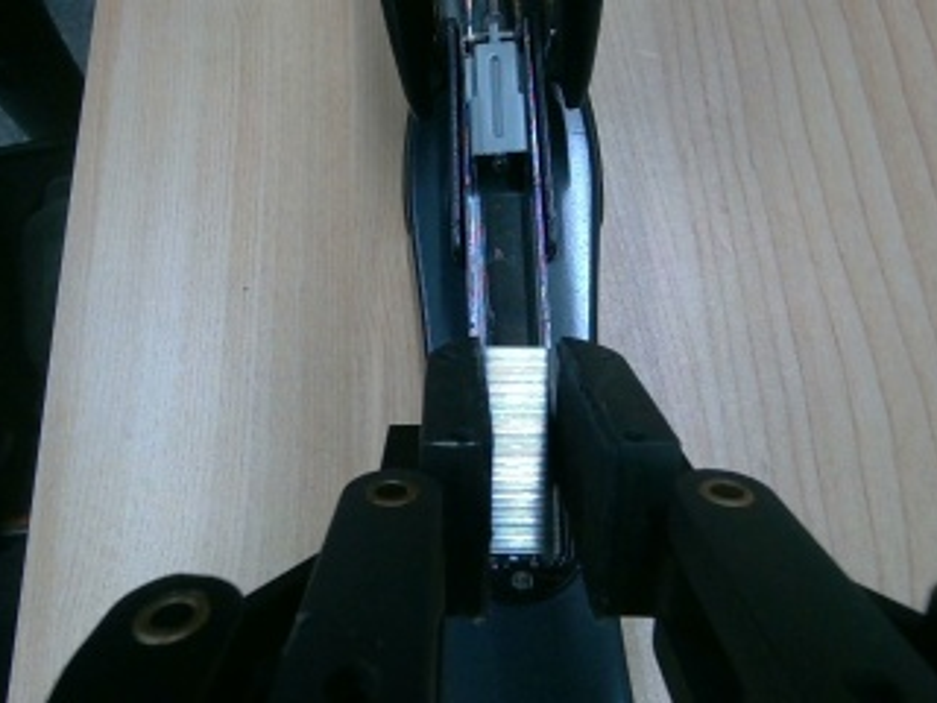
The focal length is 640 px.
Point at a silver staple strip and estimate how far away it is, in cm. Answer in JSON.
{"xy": [519, 440], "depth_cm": 9.8}
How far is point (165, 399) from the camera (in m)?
0.175
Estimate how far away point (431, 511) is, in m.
0.068
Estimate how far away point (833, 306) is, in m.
0.165
